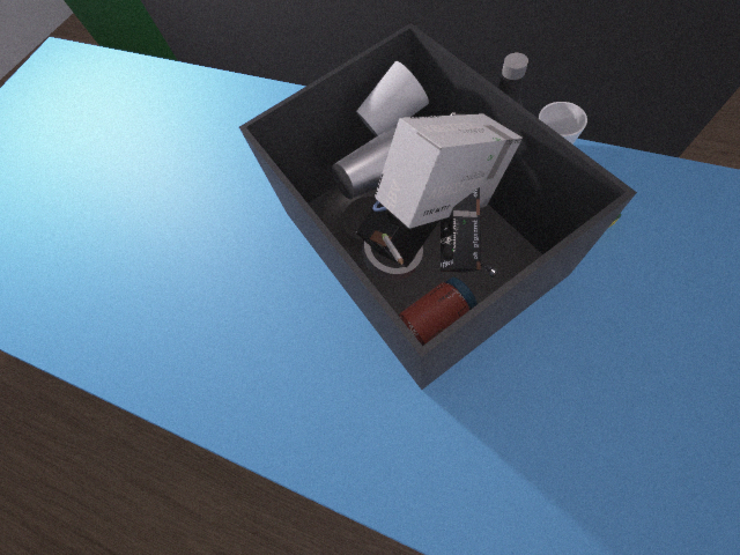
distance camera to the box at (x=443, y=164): 16.6 inches
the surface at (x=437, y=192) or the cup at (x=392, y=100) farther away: The cup at (x=392, y=100)
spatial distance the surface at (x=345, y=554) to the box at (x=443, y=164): 49.7 inches
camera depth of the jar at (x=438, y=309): 22.4 inches
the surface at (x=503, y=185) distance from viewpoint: 24.8 inches
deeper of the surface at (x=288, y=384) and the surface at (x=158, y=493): The surface at (x=158, y=493)
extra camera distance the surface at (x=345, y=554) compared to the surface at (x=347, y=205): 19.3 inches
